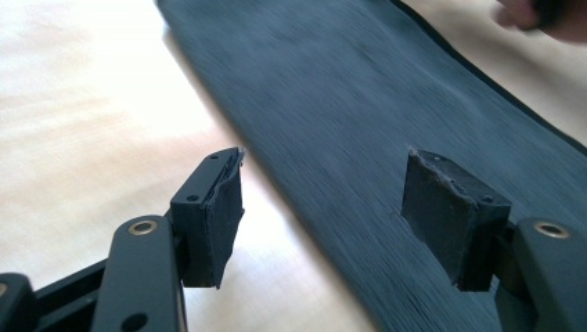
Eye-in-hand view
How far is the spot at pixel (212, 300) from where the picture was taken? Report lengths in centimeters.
12.1 cm

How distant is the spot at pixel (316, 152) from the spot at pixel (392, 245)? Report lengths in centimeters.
6.3 cm

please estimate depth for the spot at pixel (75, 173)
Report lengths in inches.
5.5 in

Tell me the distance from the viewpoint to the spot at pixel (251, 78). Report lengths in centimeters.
19.6 cm

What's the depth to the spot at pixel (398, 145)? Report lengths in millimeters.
184 mm

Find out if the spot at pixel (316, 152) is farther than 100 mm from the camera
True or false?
true

